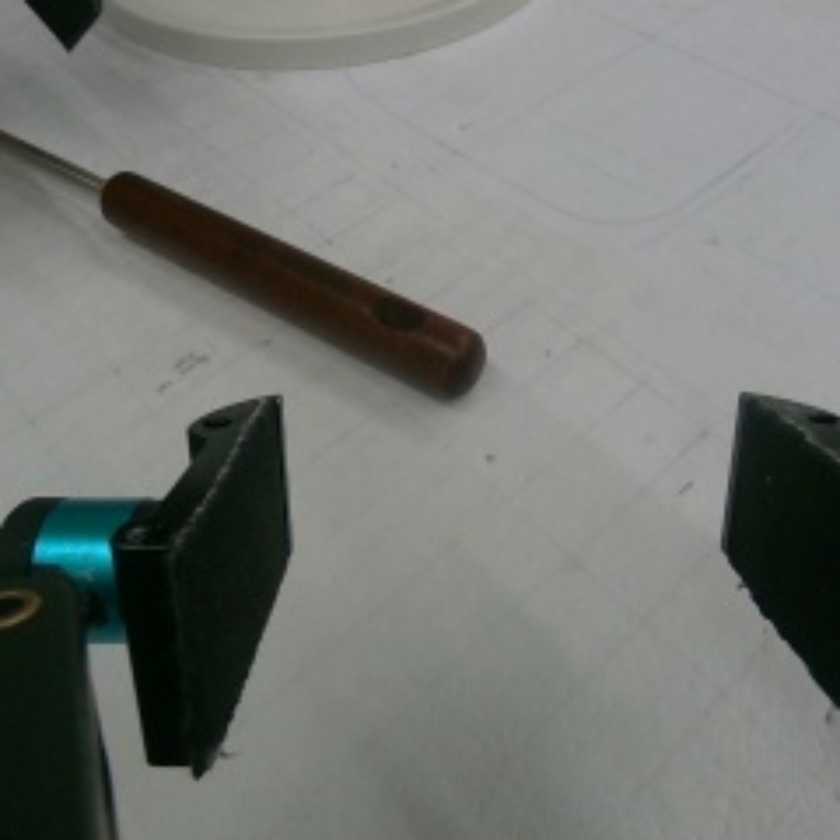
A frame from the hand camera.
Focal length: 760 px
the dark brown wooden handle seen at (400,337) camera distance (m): 0.182
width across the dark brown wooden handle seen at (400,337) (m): 0.017
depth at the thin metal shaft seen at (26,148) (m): 0.250
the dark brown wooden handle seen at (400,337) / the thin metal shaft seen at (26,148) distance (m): 0.160
